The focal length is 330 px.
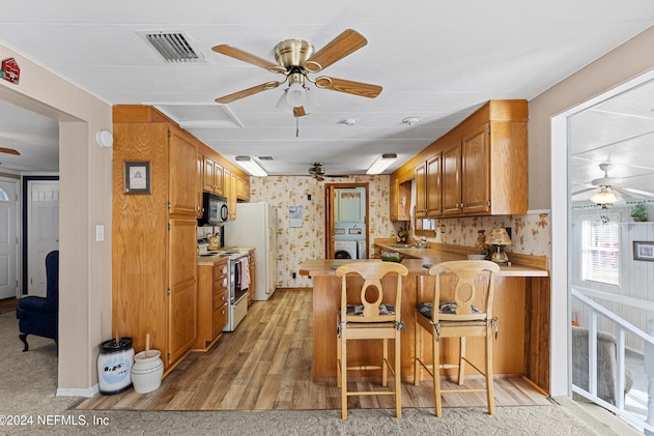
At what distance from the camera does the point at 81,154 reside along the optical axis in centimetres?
257

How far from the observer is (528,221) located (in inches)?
110

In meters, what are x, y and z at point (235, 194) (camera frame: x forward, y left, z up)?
(5.39, 1.47, 0.38)

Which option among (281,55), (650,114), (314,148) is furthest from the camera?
(314,148)

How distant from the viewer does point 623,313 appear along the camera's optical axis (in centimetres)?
303

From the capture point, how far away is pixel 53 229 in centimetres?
597

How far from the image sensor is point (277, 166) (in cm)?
558

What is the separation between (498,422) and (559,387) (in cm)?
66

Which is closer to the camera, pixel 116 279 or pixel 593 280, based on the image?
pixel 116 279

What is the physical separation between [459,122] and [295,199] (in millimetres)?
3839

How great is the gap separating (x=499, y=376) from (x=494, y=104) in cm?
229

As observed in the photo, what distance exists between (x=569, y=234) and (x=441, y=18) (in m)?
1.85

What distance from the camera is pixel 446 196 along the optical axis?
12.1 feet

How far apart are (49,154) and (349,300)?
189 inches

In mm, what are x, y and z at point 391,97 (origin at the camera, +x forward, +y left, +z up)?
(2674, -516, 964)

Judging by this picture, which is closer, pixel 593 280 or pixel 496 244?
pixel 496 244

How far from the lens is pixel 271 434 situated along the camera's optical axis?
2.10m

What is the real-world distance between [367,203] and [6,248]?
21.0 ft

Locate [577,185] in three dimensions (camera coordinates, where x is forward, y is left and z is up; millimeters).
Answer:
(4835, -3646, 466)

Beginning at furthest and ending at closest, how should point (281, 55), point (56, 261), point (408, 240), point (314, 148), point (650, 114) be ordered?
point (408, 240)
point (314, 148)
point (56, 261)
point (650, 114)
point (281, 55)

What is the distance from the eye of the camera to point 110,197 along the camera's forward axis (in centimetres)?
278

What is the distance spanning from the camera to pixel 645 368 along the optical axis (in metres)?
2.49

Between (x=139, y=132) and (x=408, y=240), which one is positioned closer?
(x=139, y=132)
